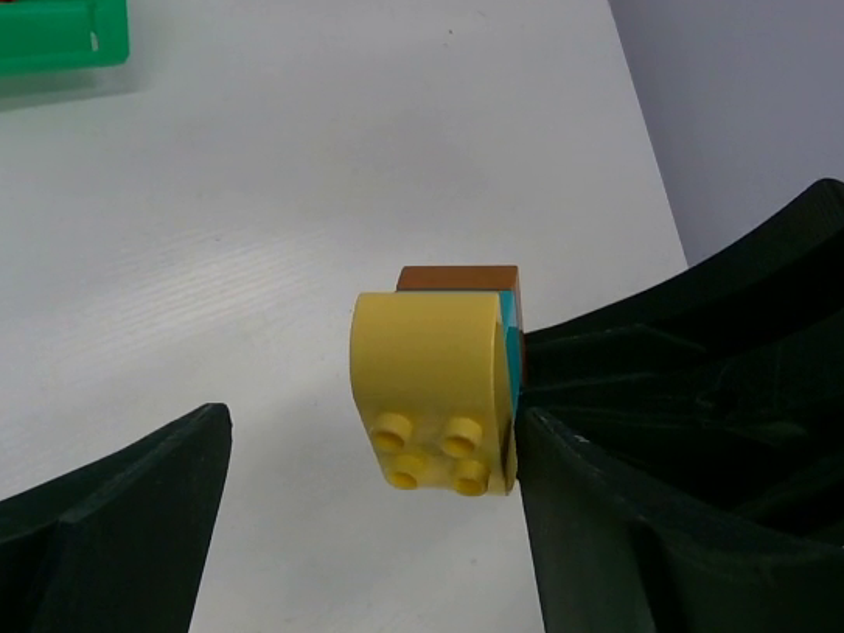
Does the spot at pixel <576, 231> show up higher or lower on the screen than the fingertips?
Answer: In the picture, the spot at pixel <576, 231> appears higher than the fingertips.
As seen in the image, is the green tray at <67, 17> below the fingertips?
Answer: No.
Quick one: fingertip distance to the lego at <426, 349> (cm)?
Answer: The gap is 3.0 cm.
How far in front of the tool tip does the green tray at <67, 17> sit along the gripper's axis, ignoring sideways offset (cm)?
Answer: Approx. 18.8 cm.
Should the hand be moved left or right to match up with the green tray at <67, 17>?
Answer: From what I can see, left.
